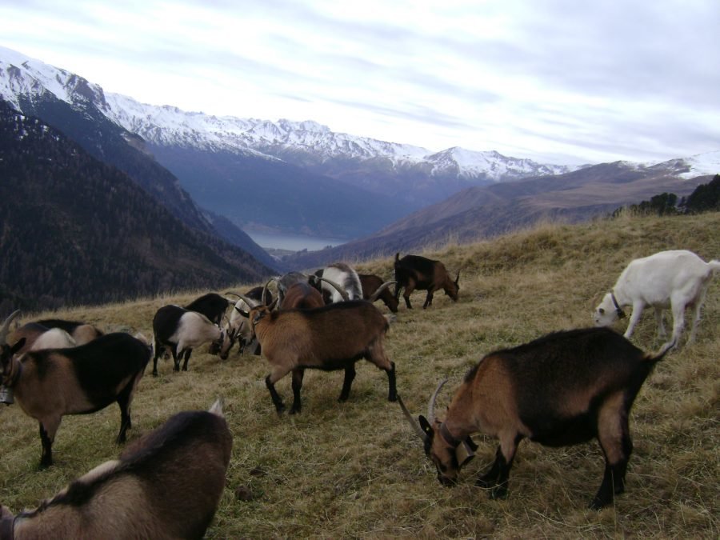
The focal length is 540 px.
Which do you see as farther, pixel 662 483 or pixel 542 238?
pixel 542 238

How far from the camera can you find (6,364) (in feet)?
20.2

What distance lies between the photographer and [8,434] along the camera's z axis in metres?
8.08

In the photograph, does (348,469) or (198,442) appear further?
(348,469)

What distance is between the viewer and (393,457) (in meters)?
5.07

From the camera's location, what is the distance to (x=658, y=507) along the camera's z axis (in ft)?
12.3

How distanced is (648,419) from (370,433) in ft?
8.74

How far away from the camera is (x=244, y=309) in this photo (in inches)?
501

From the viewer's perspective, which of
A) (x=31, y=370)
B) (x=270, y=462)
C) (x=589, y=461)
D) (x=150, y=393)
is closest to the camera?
(x=589, y=461)

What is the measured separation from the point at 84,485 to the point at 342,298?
654 cm

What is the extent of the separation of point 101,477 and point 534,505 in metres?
3.08

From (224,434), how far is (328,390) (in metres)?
3.03

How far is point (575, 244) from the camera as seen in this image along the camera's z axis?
13898 millimetres

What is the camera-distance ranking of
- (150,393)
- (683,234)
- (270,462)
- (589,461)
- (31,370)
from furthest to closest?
(683,234)
(150,393)
(31,370)
(270,462)
(589,461)

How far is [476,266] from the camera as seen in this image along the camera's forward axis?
15086mm

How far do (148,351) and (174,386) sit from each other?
251cm

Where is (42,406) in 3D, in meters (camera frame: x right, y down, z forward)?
(-3.75, 1.62, 6.37)

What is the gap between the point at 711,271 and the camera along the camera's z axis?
671cm

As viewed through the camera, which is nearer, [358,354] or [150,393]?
[358,354]

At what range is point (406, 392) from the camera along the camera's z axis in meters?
6.77

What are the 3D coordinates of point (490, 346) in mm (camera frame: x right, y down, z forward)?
(1928, 1127, 8000)

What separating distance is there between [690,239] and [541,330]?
21.6 ft

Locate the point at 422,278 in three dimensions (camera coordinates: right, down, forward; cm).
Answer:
(143, 20, 1240)
